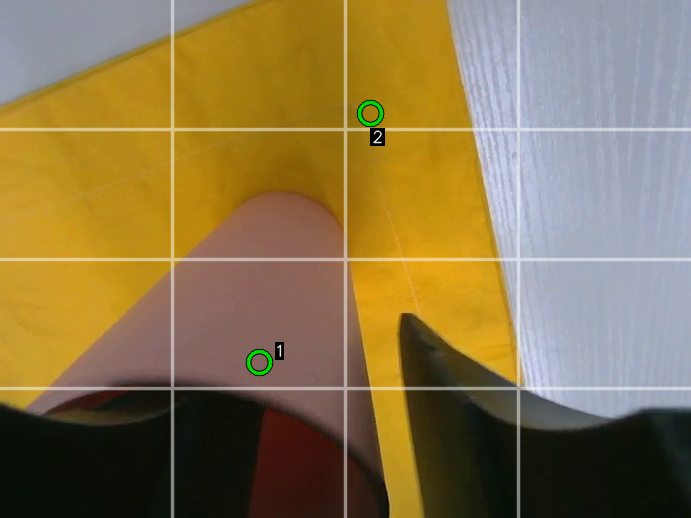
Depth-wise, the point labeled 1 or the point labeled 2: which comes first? point labeled 1
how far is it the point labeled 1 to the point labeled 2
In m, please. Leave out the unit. 0.119
